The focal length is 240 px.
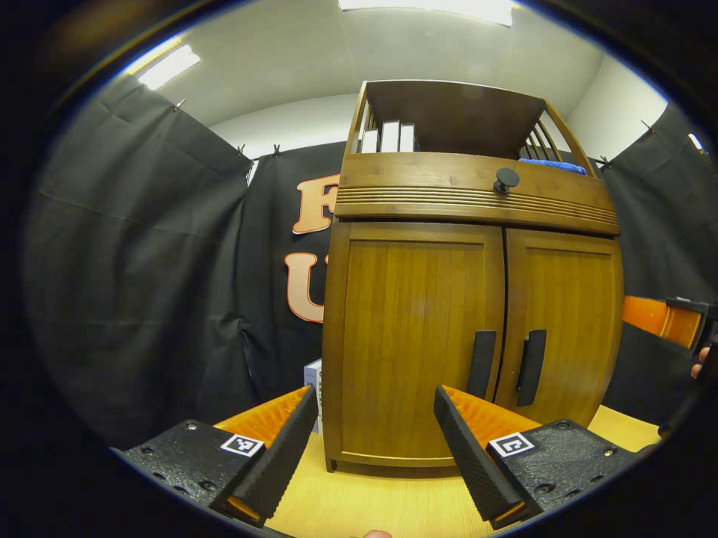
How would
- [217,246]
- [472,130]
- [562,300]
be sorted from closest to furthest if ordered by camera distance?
1. [562,300]
2. [472,130]
3. [217,246]

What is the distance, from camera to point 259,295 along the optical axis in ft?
3.451

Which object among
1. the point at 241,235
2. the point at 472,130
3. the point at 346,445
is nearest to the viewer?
the point at 346,445

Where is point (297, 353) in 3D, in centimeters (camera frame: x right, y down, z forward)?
(-28.3, 42.5, 99.0)

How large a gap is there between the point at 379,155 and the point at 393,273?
251mm

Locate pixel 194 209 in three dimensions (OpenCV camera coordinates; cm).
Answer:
(-72.3, -29.4, 83.3)

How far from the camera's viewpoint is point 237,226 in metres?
1.077

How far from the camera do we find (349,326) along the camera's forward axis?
0.353m

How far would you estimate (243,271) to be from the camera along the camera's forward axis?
3.451 ft

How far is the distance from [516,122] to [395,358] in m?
0.901

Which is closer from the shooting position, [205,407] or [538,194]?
[538,194]

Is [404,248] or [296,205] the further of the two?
[296,205]

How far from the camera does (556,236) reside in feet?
0.996

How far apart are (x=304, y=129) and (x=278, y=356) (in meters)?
1.591

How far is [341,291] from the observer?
362 millimetres

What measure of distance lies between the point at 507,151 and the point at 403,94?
495 mm

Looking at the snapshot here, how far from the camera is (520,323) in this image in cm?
30.0

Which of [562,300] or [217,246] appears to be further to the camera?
[217,246]

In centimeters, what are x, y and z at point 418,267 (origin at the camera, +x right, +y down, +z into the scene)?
(8.9, -0.3, 34.9)

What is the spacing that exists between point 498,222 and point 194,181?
3.730 ft

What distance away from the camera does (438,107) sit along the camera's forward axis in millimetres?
586

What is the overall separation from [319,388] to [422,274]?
44.3 cm

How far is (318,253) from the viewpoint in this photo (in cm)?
96.9
